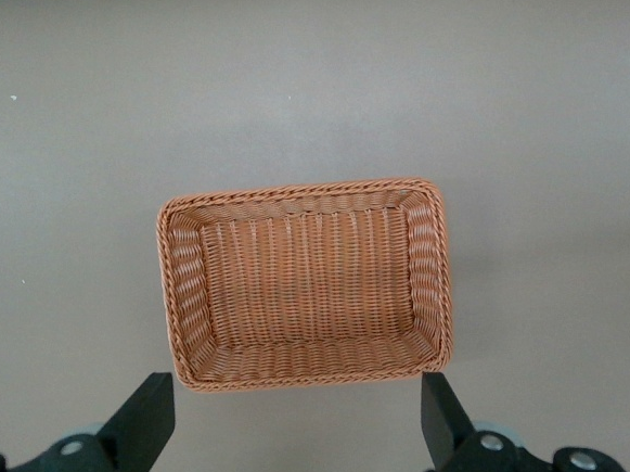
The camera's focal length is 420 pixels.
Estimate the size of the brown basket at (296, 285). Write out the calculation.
True size ≈ 33.7 cm
Edge pixels: (165, 294), (448, 275)
Apparent size = sqrt((448 - 165)^2 + (294 - 275)^2) = 284 px
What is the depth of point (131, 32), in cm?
53.7
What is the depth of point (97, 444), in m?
0.106
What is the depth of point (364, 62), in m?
0.541
